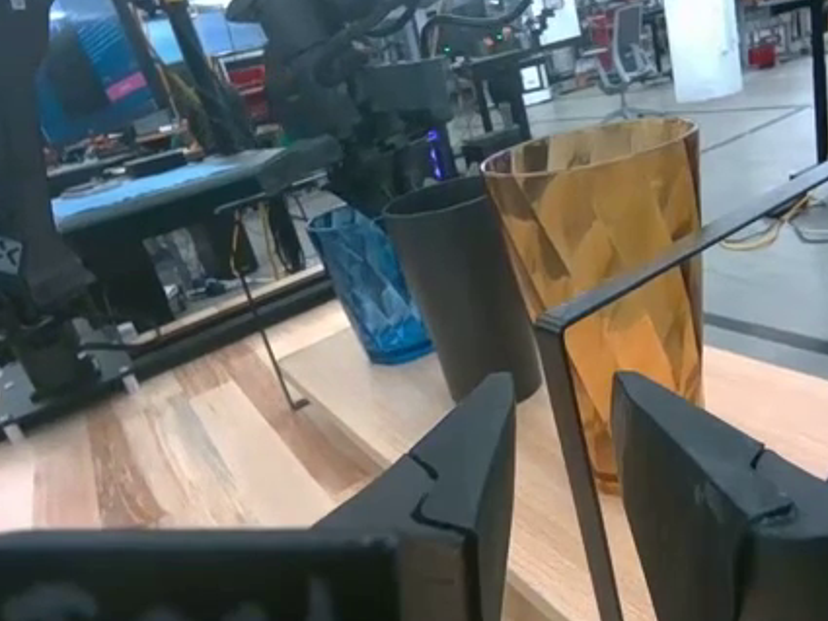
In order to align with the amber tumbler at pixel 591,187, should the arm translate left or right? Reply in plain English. The answer is right.
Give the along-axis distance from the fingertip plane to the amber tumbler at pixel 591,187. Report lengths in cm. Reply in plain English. About 13.4 cm, forward only.
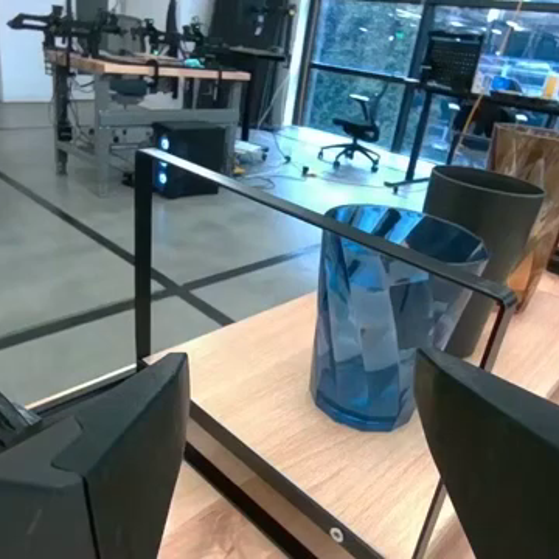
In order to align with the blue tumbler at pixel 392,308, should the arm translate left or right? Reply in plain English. The answer is right.
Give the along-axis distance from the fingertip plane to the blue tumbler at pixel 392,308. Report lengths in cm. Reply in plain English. About 13.2 cm, forward only.
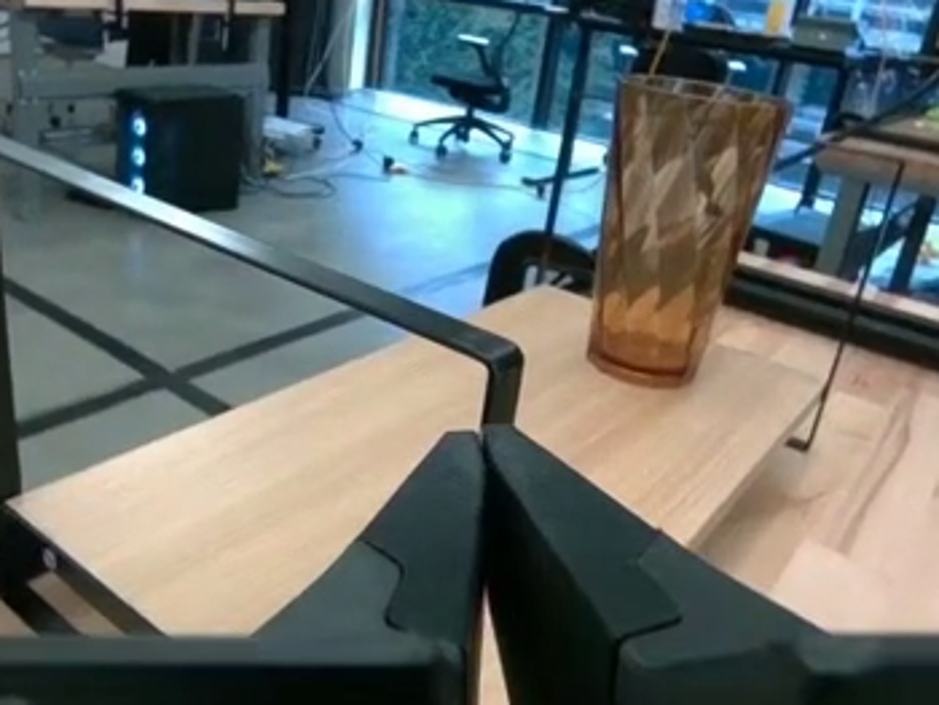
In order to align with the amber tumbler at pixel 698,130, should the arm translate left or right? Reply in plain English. The answer is right.
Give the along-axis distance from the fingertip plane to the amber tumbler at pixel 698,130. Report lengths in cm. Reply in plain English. About 33.6 cm, forward only.
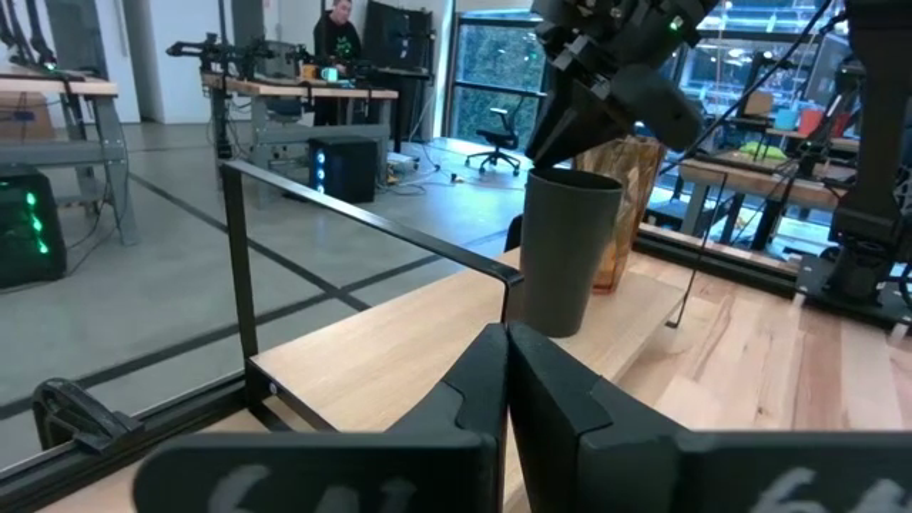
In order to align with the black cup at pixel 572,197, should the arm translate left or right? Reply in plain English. The answer is right.
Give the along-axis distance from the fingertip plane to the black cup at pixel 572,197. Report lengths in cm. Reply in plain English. About 23.4 cm, forward only.
